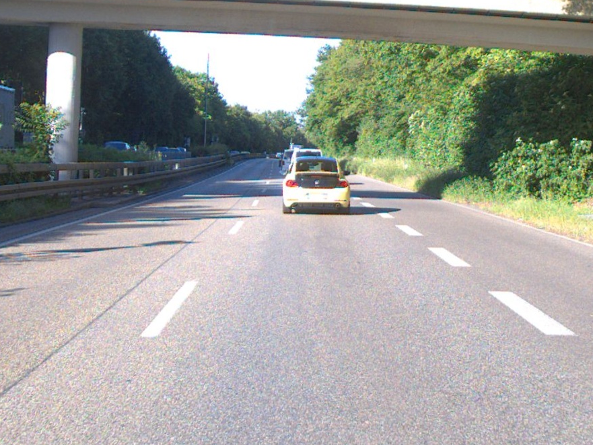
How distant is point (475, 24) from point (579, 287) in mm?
20316

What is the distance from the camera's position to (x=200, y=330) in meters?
9.80

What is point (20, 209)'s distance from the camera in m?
23.6

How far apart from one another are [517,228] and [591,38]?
35.2 feet

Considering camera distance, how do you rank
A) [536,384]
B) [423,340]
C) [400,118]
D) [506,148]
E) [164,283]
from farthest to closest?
[400,118]
[506,148]
[164,283]
[423,340]
[536,384]

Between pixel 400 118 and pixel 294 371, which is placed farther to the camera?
pixel 400 118

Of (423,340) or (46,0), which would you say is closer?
(423,340)

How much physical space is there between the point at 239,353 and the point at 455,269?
7081 mm

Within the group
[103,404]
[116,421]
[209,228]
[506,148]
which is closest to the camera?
[116,421]

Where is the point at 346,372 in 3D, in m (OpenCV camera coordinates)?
(0.37, 1.05, 8.05)

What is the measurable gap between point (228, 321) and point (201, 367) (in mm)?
2196

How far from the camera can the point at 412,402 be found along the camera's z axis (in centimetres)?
700

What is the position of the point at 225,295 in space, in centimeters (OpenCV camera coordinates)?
(-80, 77, 1233)

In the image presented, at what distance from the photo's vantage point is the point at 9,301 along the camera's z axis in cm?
1154

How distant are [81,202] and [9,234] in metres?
11.2

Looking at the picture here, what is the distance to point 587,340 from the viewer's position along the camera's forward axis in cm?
958

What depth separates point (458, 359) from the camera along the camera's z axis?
843 centimetres

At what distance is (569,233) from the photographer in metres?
22.5

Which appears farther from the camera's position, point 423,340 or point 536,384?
point 423,340

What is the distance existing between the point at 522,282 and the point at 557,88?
967 inches

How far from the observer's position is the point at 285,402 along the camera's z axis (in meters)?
6.98

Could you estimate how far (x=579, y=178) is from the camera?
1469 inches

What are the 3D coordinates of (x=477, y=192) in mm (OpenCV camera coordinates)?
(6394, -1009, 38115)
